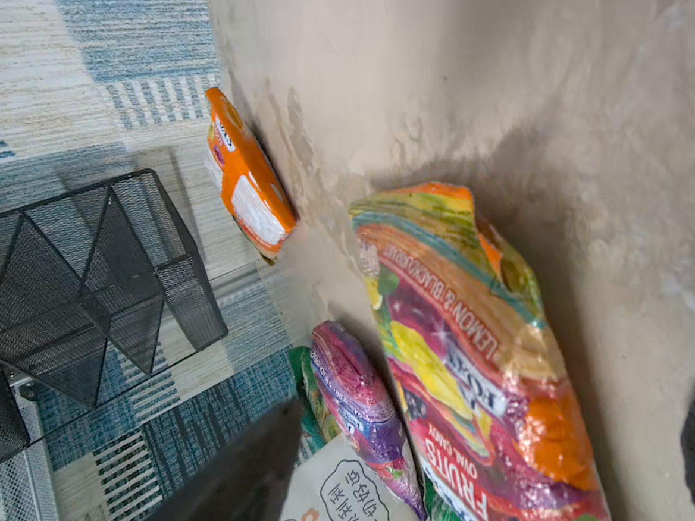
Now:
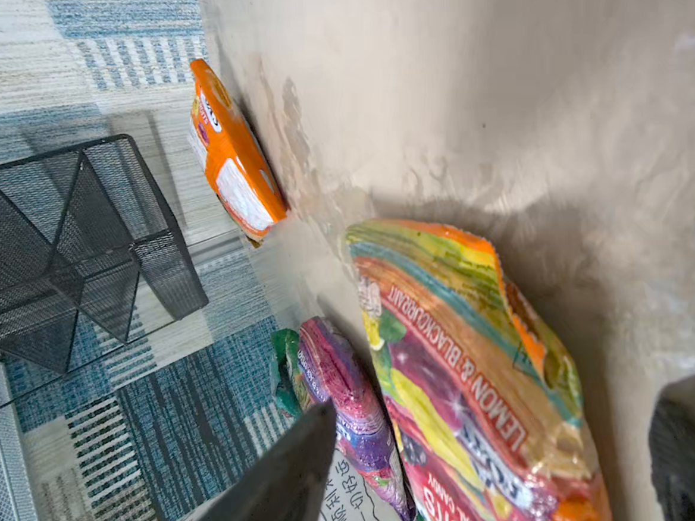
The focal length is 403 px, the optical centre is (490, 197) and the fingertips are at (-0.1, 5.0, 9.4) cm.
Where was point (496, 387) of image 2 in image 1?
[473, 310]
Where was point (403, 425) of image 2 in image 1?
[405, 382]
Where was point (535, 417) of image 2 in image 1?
[506, 330]
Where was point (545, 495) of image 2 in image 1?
[518, 399]
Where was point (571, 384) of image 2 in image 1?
[531, 290]
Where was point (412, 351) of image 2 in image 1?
[404, 297]
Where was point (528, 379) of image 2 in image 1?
[502, 301]
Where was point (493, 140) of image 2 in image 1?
[454, 88]
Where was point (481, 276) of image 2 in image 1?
[462, 221]
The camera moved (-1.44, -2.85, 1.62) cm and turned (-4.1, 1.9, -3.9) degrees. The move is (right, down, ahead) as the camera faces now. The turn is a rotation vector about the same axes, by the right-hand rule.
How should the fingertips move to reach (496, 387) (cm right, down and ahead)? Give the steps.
In image 1: (473, 310)
Lens distortion: small
With the camera's turn undone = (473, 310) rotated by (4.1, -1.9, 3.9) degrees = (453, 278)
Shift in y = 278 - 387 = -109 px
Pixels from centre = 278 - 197 = 81 px
Depth = (focal length * move down - pixels from centre * move ahead) / shift = (403 * (-2.85) - 81 * 1.62) / (-109) = (-1148.55 - 131.22) / (-109) = -1279.77 / (-109) = 11.7 cm
Right of the camera ≈ 0.2 cm
Down from the camera ≈ 5.2 cm
From the fingertips = (right, down, depth) - fingertips = (0.2, 5.2, 11.7) - (-0.1, 5.0, 9.4) = (0.3, 0.2, 2.3) cm
Between the fingers? no
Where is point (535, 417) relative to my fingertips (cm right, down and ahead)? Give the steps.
In image 1: (506, 330)
Lens distortion: small
With the camera's turn undone = (506, 330) rotated by (4.1, -1.9, 3.9) degrees = (485, 299)
Shift in y = 299 - 417 = -118 px
Pixels from centre = 299 - 197 = 102 px
Depth = (focal length * move down - pixels from centre * move ahead) / shift = (403 * (-2.85) - 102 * 1.62) / (-118) = (-1148.55 - 165.24) / (-118) = -1313.79 / (-118) = 11.1 cm
Right of the camera ≈ 1.3 cm
Down from the camera ≈ 5.6 cm
From the fingertips = (right, down, depth) - fingertips = (1.3, 5.6, 11.1) - (-0.1, 5.0, 9.4) = (1.4, 0.6, 1.7) cm
Between the fingers? maybe
